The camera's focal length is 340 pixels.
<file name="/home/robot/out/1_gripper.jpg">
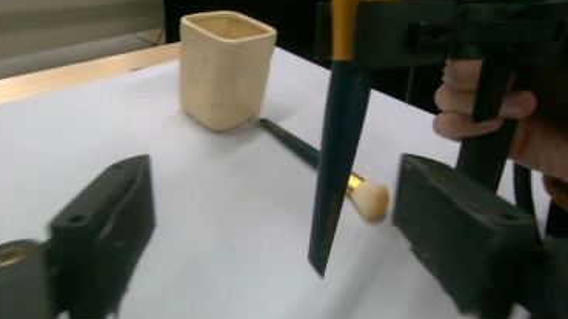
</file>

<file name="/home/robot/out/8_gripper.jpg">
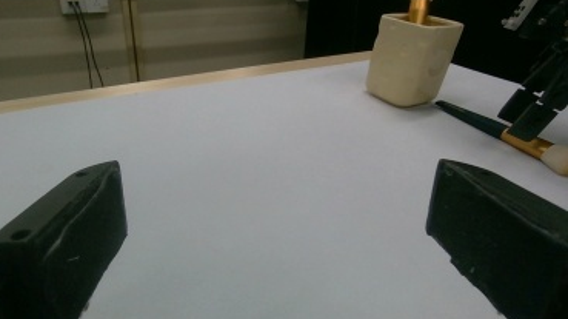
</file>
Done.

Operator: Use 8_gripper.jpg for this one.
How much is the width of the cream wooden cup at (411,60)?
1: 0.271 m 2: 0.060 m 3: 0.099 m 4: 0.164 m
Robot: 3
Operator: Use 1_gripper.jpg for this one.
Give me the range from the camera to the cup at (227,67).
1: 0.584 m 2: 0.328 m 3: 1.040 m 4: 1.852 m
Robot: 2
